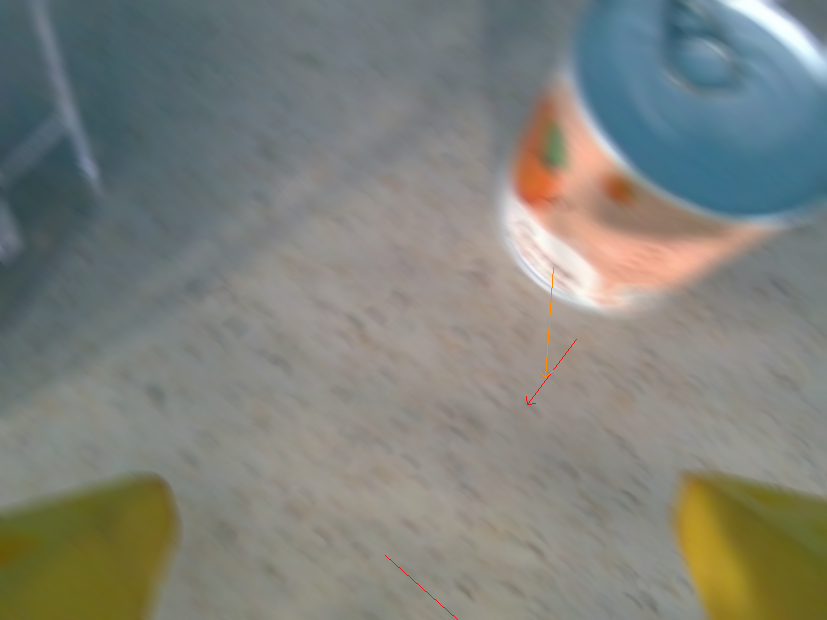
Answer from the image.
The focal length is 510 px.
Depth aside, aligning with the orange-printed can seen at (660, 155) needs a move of 5.5 cm right and 5.4 cm up.
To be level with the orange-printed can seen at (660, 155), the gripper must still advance 5.2 cm.
